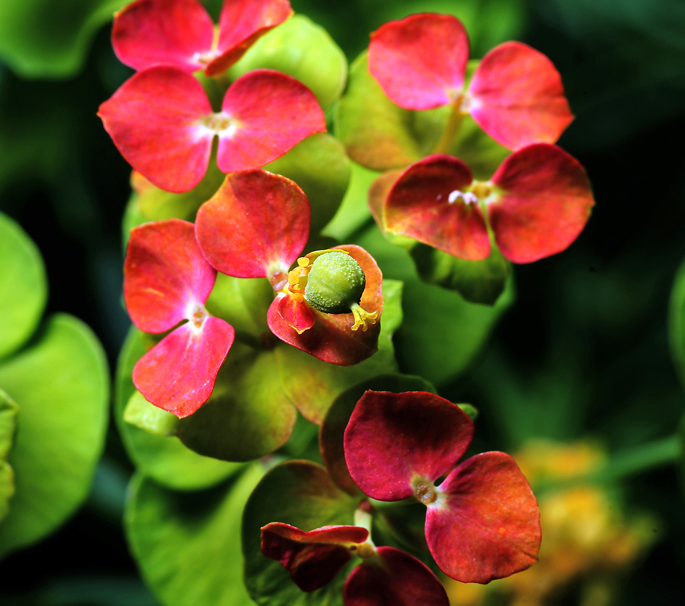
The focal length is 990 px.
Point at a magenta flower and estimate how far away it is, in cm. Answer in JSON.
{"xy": [492, 88], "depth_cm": 8.0}
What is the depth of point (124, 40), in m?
0.08
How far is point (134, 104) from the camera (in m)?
0.07
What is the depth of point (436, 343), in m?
0.09
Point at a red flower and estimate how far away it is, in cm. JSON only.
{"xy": [190, 123], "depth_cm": 7.5}
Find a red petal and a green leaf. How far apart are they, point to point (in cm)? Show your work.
Red petal: pixel (484, 521), depth ≈ 6.9 cm
Green leaf: pixel (159, 447), depth ≈ 8.4 cm
Gap across the image ≈ 2.6 cm
Depth gap = 8.4 − 6.9 = 1.5 cm
Straight-line distance = √(gap across the image² + depth gap²) = √(2.6² + 1.5²) = 3.0 cm
